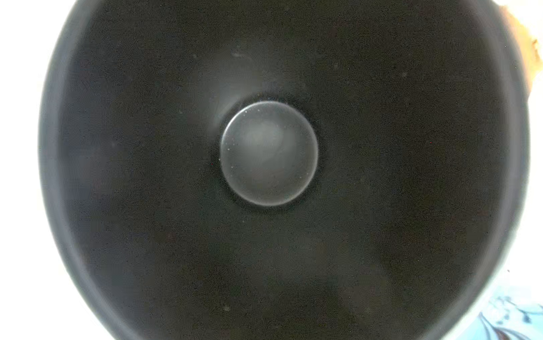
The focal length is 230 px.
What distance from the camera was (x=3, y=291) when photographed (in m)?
0.17

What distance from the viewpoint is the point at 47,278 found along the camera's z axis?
17.7 cm

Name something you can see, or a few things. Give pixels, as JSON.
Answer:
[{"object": "black cup", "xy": [149, 218]}, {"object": "thin tan strip", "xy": [530, 50]}]

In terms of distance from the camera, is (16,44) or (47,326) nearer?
(47,326)

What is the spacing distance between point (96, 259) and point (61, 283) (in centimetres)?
18.5

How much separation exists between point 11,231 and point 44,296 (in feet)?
0.19

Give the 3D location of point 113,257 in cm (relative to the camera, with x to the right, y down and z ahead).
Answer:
(-4.5, 2.3, 6.2)

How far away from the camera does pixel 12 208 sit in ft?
0.59

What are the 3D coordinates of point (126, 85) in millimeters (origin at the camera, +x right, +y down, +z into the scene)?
(-43, -23, 64)

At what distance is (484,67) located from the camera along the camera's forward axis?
5.9 centimetres

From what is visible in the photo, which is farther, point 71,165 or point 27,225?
point 27,225

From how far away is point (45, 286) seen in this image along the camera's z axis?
6.93 inches

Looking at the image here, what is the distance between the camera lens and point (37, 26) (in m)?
0.20

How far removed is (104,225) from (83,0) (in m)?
0.05

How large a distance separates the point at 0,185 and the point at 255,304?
0.828ft

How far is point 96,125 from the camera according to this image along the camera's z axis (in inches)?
2.37

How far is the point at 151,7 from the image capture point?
5.9 centimetres

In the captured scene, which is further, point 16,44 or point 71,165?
point 16,44
